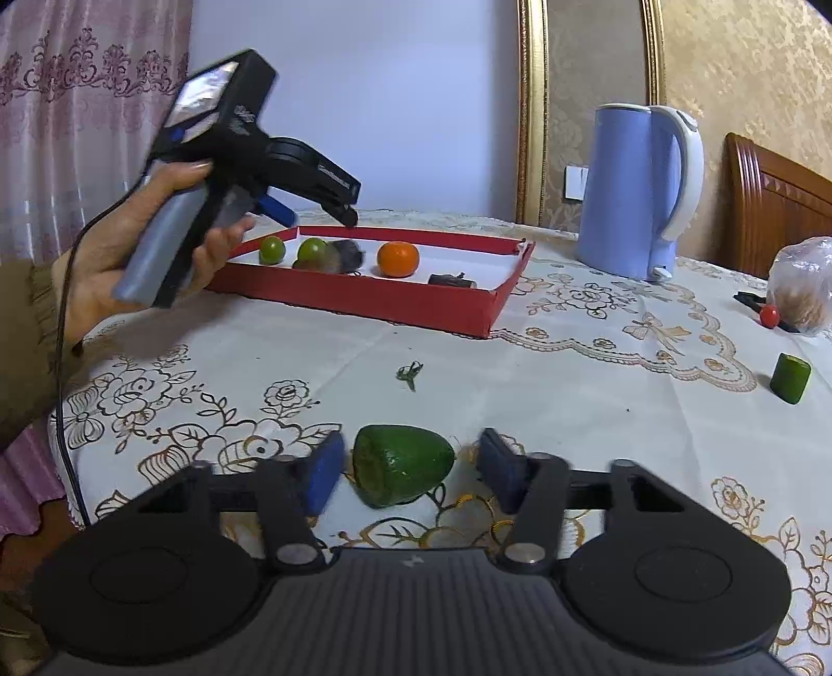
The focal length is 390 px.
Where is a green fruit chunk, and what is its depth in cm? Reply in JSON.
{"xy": [400, 463], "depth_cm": 11.8}
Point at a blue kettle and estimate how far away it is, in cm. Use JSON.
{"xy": [642, 191], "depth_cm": 39.1}
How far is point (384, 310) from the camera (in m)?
0.29
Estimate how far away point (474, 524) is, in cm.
13.2
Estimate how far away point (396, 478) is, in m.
0.12
